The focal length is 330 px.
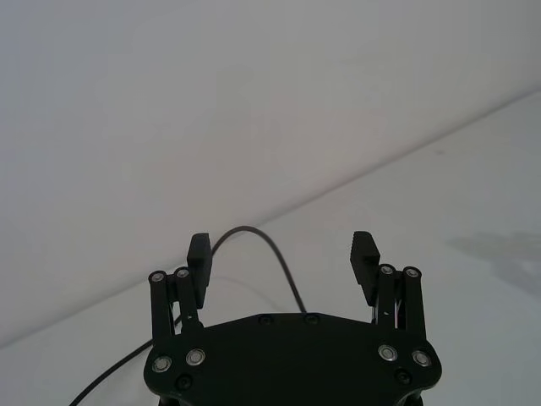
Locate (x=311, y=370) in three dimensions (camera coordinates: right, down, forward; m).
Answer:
(0.012, 0.048, 0.097)

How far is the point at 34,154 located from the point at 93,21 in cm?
13.1

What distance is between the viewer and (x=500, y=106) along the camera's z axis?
23.86 inches

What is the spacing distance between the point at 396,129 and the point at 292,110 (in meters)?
0.204

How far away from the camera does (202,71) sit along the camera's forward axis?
0.329 meters

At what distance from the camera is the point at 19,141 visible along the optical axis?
293mm

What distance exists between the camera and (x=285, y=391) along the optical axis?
0.299ft

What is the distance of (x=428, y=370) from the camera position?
96 mm

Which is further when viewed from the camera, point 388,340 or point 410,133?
point 410,133

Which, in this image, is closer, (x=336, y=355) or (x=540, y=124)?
(x=336, y=355)

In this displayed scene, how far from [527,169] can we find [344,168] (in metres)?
0.235

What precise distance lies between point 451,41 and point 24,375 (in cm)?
68.3

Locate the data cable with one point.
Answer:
[282,261]

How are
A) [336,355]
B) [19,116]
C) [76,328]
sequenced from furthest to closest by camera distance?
[76,328] > [19,116] > [336,355]

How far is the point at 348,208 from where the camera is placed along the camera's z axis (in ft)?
1.532

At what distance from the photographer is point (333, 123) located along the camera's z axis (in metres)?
0.445

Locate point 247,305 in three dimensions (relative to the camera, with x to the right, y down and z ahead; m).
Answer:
(-0.025, 0.112, 0.368)

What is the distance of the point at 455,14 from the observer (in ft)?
1.449
